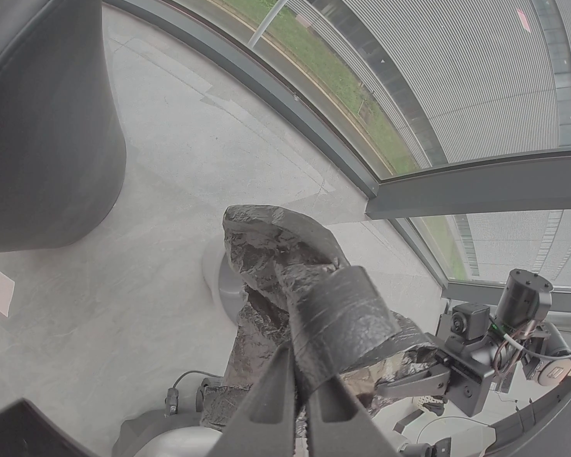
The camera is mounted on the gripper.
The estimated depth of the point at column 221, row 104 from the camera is 51.0 centimeters.
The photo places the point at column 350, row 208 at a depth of 77.9 centimeters.
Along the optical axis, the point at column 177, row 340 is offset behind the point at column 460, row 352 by 28.6 centimeters.
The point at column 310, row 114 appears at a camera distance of 62.5 centimeters.
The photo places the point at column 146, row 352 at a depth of 37.8 centimeters.
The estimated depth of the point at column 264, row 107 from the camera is 58.3 centimeters.
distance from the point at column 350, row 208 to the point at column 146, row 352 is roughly 81.3 centimeters
